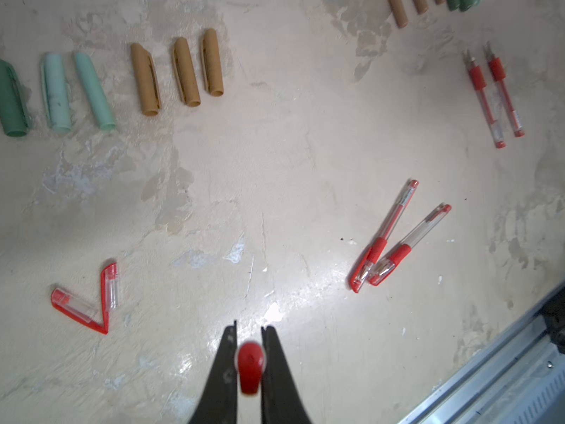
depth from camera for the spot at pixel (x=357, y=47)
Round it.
Close to 30 cm.
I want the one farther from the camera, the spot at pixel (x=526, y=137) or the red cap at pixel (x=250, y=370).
Farther: the spot at pixel (x=526, y=137)
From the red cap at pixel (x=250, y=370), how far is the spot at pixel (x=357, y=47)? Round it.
That's roughly 34 cm.
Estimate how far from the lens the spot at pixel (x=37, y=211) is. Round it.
Roughly 17 cm.
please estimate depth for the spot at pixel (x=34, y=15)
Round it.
I'd estimate 17 cm.
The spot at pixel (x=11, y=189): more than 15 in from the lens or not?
No.
